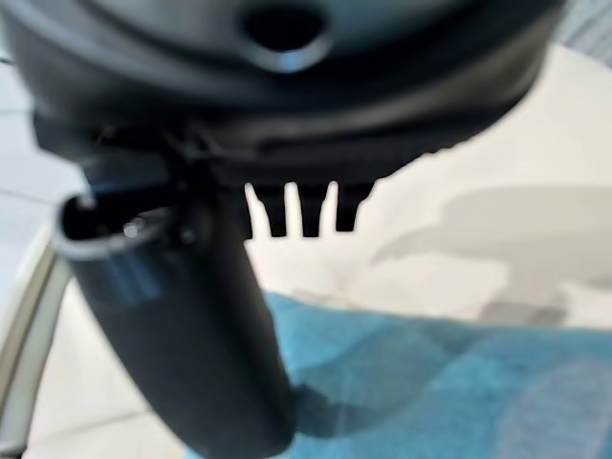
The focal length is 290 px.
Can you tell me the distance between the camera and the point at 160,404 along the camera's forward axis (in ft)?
0.219

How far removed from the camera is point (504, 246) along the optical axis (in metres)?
0.213

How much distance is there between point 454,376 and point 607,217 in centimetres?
14.8

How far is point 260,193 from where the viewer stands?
11.3 centimetres

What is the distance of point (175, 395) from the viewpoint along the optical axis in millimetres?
65

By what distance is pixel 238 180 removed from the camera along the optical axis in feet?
0.219

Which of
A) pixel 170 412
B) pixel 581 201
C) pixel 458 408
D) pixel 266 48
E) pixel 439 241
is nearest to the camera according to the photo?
pixel 266 48

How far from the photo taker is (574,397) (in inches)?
3.32

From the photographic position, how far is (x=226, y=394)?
0.067m

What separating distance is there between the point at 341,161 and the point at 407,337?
108 mm

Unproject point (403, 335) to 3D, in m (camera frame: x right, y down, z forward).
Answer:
(0.048, 0.047, 0.142)

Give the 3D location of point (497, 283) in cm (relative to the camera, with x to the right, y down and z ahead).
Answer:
(14.1, 3.2, 21.2)

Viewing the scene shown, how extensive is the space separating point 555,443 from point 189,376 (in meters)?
0.103

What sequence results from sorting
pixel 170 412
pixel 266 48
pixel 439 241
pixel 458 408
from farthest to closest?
pixel 439 241
pixel 458 408
pixel 170 412
pixel 266 48

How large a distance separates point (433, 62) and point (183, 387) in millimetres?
79

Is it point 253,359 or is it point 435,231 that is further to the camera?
point 435,231

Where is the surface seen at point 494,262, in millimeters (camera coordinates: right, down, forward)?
(142, 17, 216)

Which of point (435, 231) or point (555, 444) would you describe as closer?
point (555, 444)

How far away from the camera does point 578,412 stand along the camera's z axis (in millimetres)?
82

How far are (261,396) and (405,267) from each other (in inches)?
9.38

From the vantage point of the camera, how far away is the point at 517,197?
21.1 cm

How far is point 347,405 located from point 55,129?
131mm
